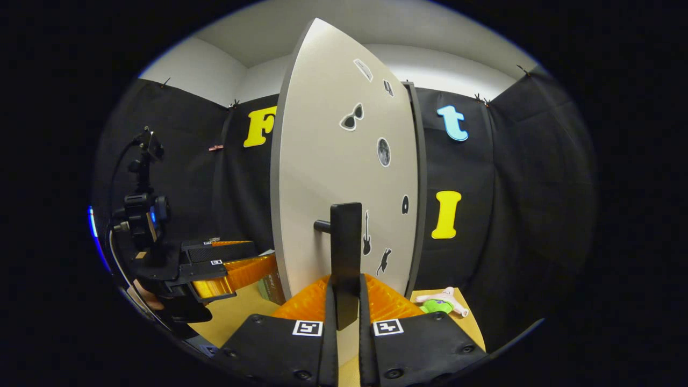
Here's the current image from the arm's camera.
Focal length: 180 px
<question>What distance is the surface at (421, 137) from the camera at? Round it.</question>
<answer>22 centimeters</answer>
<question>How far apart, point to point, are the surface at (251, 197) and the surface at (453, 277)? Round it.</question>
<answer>94 centimeters</answer>
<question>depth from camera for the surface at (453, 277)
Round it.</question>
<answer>46 centimeters</answer>
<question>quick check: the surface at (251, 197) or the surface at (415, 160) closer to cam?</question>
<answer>the surface at (415, 160)</answer>
